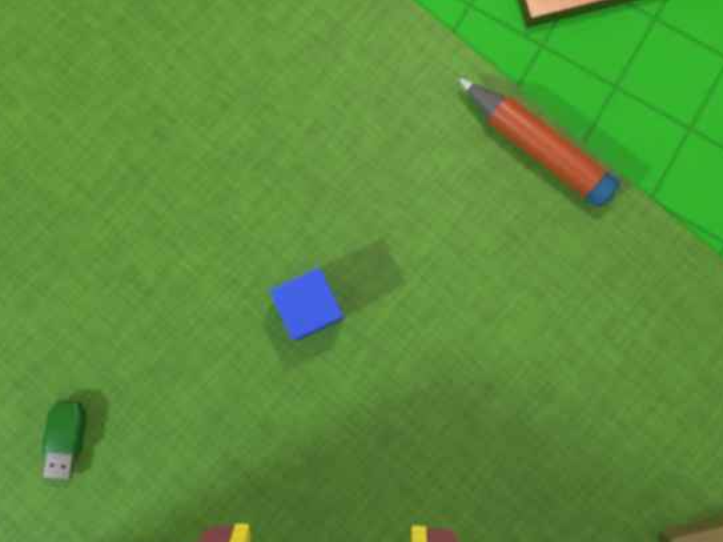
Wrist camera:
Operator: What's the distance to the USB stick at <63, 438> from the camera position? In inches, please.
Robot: 13.7 inches
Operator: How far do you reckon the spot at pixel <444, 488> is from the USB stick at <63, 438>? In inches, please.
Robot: 7.0 inches
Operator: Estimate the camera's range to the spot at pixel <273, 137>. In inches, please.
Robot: 14.6 inches
